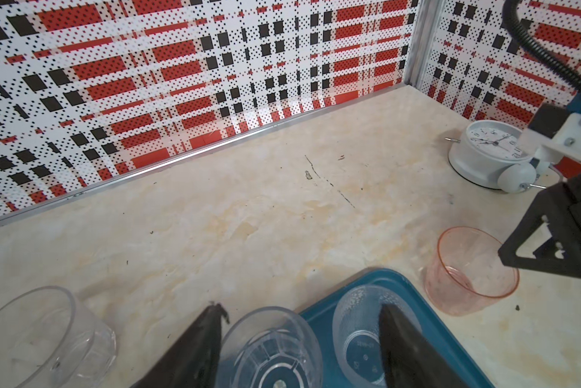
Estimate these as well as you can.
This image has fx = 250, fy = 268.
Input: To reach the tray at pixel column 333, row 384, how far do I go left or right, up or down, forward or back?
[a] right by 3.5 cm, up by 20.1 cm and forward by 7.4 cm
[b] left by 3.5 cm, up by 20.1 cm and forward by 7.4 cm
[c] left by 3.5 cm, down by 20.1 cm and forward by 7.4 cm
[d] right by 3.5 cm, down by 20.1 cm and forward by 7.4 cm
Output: d
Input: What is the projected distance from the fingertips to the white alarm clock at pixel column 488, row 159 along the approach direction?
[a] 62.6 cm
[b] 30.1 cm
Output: b
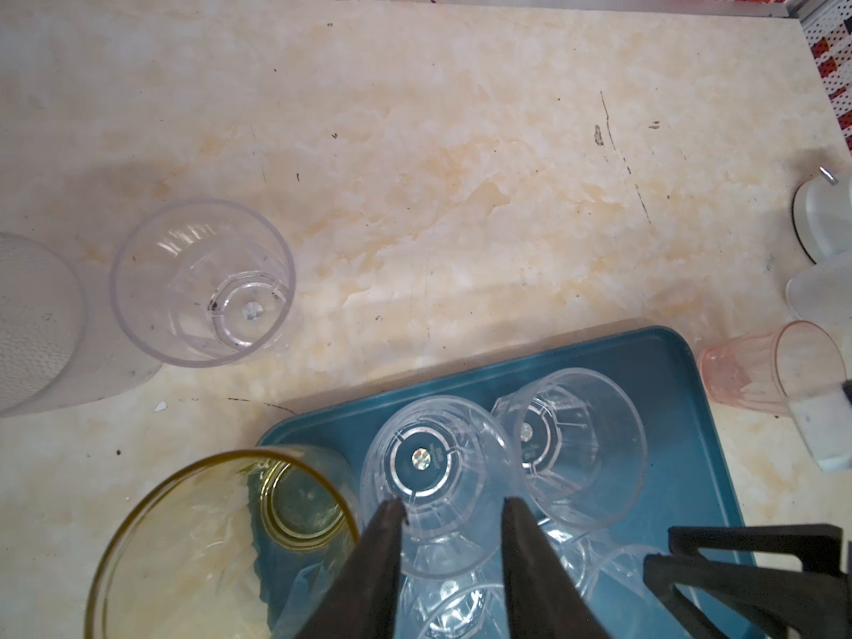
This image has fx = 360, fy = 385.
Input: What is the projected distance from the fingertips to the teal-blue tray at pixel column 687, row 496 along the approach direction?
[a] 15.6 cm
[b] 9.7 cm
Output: a
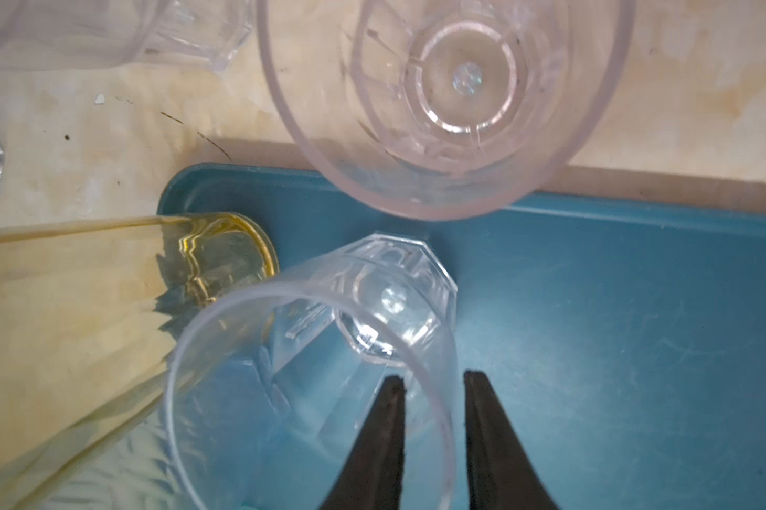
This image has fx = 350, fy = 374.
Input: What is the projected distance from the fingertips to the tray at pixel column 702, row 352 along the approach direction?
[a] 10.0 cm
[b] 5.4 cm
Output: b
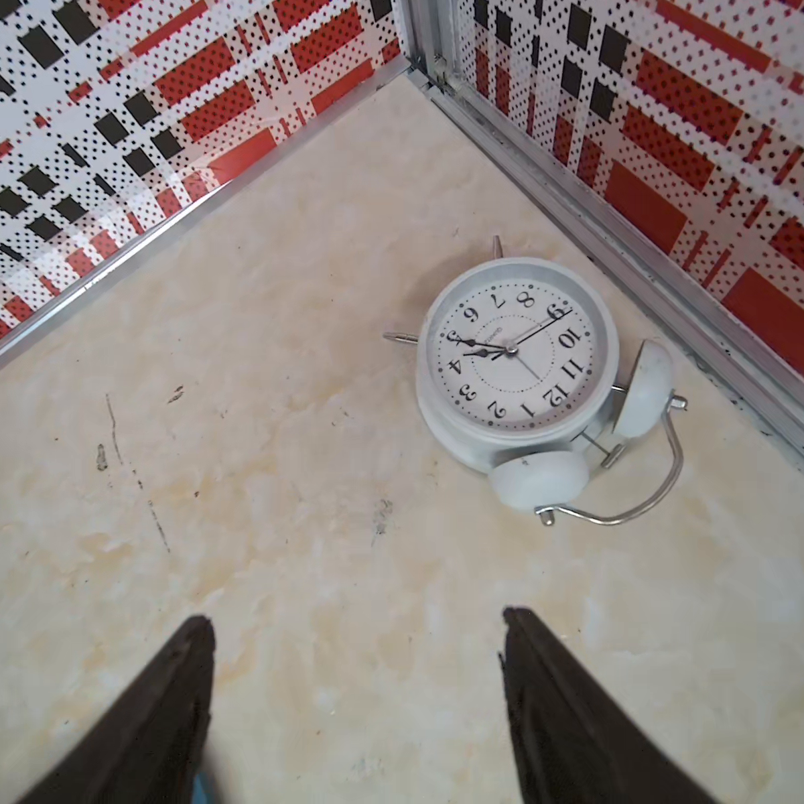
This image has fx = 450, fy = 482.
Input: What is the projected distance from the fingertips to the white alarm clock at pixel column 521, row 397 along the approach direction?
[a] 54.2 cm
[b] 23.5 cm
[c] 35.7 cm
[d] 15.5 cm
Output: d
